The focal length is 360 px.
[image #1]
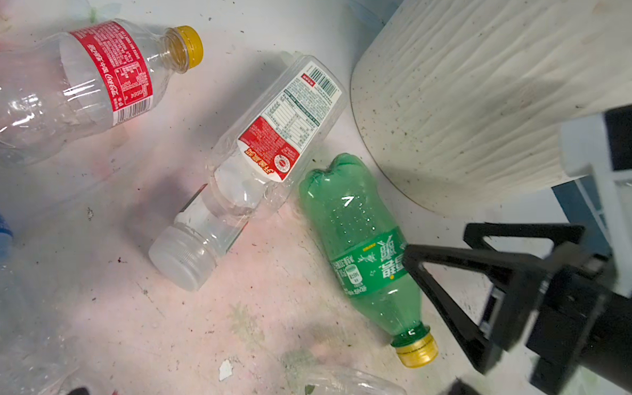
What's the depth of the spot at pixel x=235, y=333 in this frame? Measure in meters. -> About 0.253 meters.
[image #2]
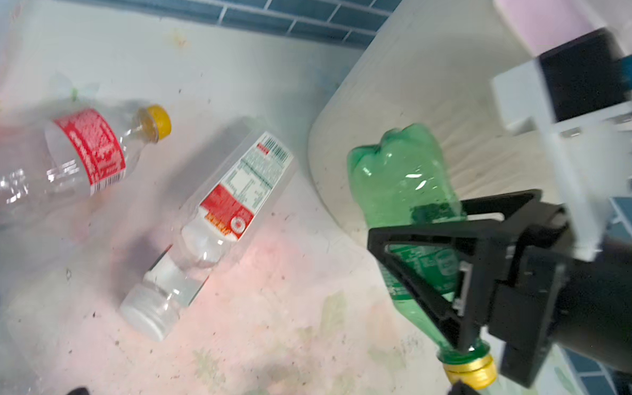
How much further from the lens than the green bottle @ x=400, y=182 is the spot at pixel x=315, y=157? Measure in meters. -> About 0.200 meters.
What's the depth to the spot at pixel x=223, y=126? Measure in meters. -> About 0.396 meters.
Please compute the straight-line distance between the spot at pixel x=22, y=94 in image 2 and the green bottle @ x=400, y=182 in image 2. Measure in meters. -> About 0.326 meters.
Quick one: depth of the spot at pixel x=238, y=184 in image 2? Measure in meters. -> About 0.305 meters.
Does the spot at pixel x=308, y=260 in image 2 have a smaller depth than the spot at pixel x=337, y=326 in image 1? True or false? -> False.
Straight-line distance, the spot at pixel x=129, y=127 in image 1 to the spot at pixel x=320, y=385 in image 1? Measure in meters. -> About 0.222 meters.
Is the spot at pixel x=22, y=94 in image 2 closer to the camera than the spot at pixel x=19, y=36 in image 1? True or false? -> False.
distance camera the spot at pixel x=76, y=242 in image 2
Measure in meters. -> About 0.266 meters.
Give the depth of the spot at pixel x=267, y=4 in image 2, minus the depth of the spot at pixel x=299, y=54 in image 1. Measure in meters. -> 0.118 meters.
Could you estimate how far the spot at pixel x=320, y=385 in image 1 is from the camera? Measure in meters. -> About 0.242 meters.
